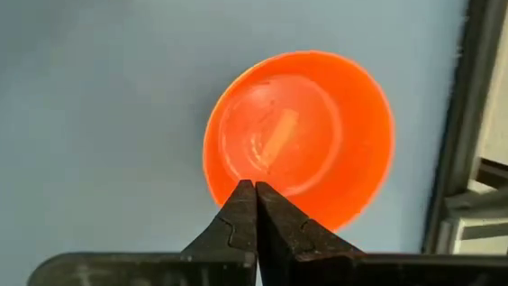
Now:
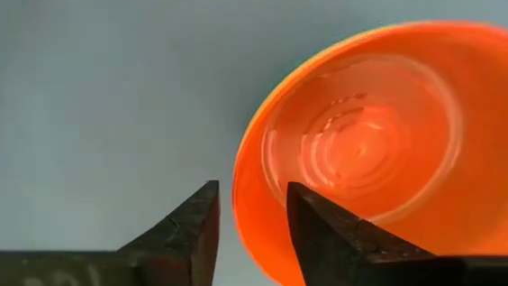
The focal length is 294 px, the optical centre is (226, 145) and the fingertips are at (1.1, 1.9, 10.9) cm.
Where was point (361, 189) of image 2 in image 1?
[281, 171]
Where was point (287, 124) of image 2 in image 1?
[233, 123]
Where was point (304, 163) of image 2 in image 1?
[247, 151]
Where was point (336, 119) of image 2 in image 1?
[266, 121]
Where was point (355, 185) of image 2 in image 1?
[280, 167]
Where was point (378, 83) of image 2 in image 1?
[288, 95]
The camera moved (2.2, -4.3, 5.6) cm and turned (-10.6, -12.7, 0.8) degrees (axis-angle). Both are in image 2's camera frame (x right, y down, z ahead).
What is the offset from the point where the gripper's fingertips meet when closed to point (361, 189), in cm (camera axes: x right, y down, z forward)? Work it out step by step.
Match in image 1: (281, 171)
Lens distortion: small
With the camera's turn undone = (281, 171) rotated by (10.6, 12.7, -0.8) degrees = (353, 115)
Disparity in y = 115 - 189 = -74 px
Pixels from centre = 115 - 145 = -30 px
Depth = (focal length * move down - pixels from centre * move ahead) / disparity = (294 * (-4.3) - (-30) * 5.6) / (-74) = (-1264.2 - (-168)) / (-74) = -1096.2 / (-74) = 14.8 cm
Right of the camera = (x - centre x) * depth / focal length = (361 - 226) * 14.8 / 294 = 6.8 cm
Down from the camera = (y - centre y) * depth / focal length = (189 - 145) * 14.8 / 294 = 2.2 cm
Offset = (right, down, depth) - fingertips = (6.8, 2.2, 14.8) - (1.1, 1.9, 10.9) = (5.7, 0.3, 3.9) cm
Would the fingertips close on that exact spot? no
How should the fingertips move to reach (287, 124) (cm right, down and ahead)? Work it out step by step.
Match in image 1: (233, 123)
Lens distortion: small
With the camera's turn undone = (233, 123) rotated by (10.6, 12.7, -0.8) degrees = (300, 64)
Disparity in y = 64 - 124 = -60 px
Pixels from centre = 64 - 145 = -81 px
Depth = (focal length * move down - pixels from centre * move ahead) / disparity = (294 * (-4.3) - (-81) * 5.6) / (-60) = (-1264.2 - (-453.6)) / (-60) = -810.6 / (-60) = 13.5 cm
Right of the camera = (x - centre x) * depth / focal length = (287 - 226) * 13.5 / 294 = 2.8 cm
Down from the camera = (y - centre y) * depth / focal length = (124 - 145) * 13.5 / 294 = -1.0 cm
Offset = (right, down, depth) - fingertips = (2.8, -1.0, 13.5) - (1.1, 1.9, 10.9) = (1.7, -2.9, 2.6) cm
Would the fingertips close on that exact spot? no
